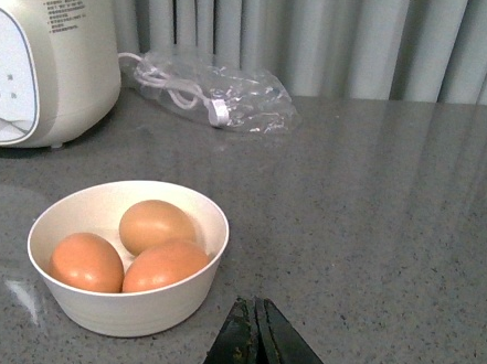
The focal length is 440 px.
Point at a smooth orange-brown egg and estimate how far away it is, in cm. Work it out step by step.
Position in the image: (85, 261)
Edges: (52, 255), (122, 267)
Apparent span = √((122 − 52)² + (267 − 255)²) = 71 px
Real span ≈ 4.0 cm
Distance from the camera = focal length × real span ÷ apparent span = 440 × 4.0 ÷ 71 = 24.8 cm
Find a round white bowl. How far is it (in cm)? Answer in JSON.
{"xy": [94, 210], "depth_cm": 30.4}
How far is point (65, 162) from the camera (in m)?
0.445
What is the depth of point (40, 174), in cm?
42.1
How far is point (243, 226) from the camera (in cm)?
35.6
